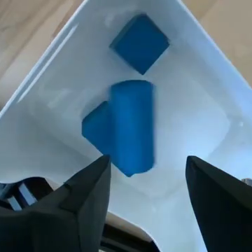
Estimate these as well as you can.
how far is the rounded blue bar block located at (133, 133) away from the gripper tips About 7.5 centimetres.
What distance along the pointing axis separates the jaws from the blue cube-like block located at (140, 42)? About 8.4 centimetres.
